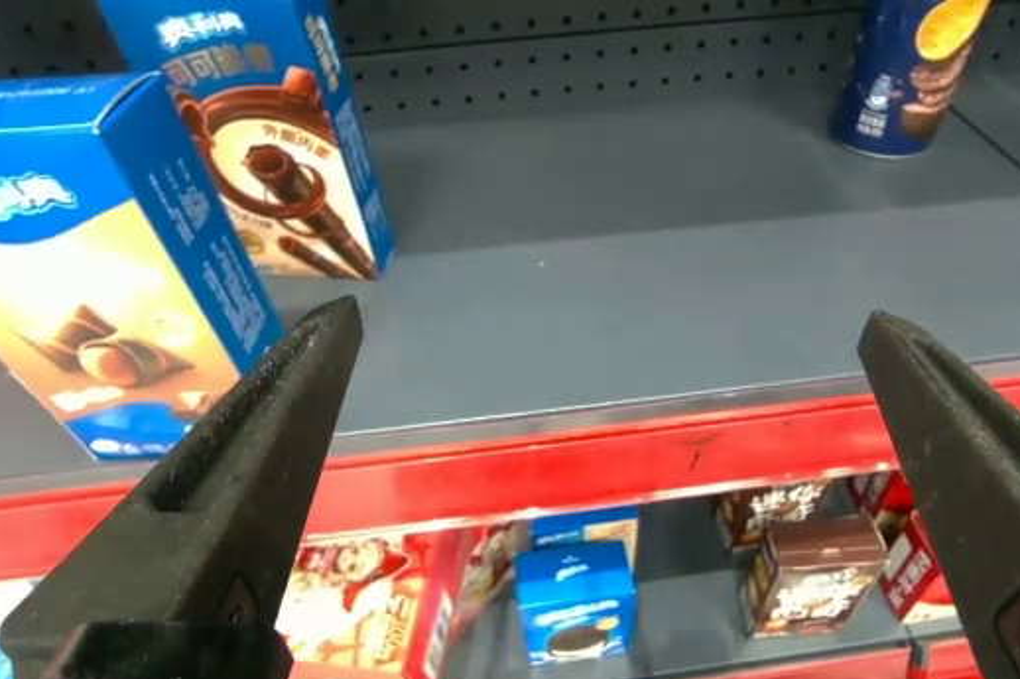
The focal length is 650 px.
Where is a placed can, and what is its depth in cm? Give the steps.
Location: (916, 38)
Edges: (854, 53), (955, 86)
Size in the image = √((955 − 854)² + (86 − 53)²) = 106 px
Physical size ≈ 6.2 cm
Depth = focal length × physical size ÷ size in the image = 650 × 6.2 ÷ 106 = 38.0 cm
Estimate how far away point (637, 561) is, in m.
0.649
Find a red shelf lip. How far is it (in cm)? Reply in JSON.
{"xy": [698, 453], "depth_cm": 29.8}
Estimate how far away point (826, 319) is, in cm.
31.8
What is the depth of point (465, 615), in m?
0.591
